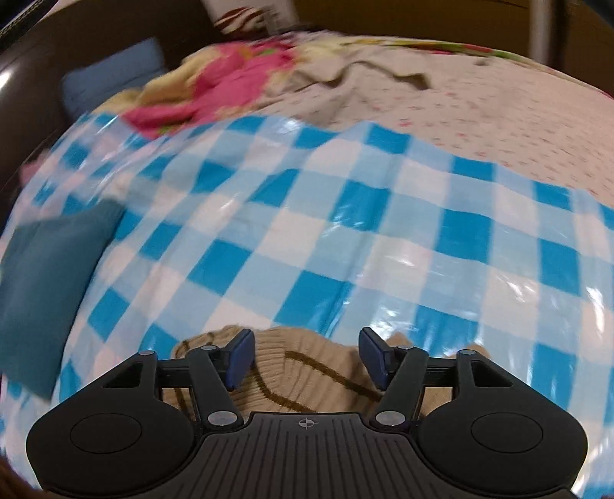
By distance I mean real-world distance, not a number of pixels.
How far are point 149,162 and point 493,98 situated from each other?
60.8 centimetres

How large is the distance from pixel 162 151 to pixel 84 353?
1.130ft

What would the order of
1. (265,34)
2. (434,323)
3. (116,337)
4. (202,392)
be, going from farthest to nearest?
1. (265,34)
2. (116,337)
3. (434,323)
4. (202,392)

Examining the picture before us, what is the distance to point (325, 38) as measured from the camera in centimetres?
76.4

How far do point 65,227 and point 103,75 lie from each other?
63.2 centimetres

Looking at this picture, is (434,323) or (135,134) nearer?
(434,323)

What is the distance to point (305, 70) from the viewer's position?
0.519 meters

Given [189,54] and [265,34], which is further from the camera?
[265,34]

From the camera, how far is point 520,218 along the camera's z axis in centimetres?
24.2

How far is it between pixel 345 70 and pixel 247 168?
320 millimetres

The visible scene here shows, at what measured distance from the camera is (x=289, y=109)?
1.281 feet

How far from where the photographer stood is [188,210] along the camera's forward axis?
13.69 inches

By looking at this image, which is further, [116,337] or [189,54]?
[189,54]

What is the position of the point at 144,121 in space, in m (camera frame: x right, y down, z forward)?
(-0.385, -0.340, 0.529)

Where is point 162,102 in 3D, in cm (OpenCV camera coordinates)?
(-36.7, -40.9, 56.3)

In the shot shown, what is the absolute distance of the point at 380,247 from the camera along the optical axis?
0.856ft

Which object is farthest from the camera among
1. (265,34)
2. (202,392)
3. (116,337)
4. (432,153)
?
(265,34)

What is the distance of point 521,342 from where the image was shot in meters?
0.184

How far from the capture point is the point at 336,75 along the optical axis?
1.624ft

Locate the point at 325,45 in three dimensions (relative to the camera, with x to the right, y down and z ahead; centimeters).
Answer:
(5.1, -69.4, 70.9)

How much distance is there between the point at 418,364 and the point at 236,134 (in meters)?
0.400

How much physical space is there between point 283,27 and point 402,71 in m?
1.051

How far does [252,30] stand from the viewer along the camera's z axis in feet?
3.299
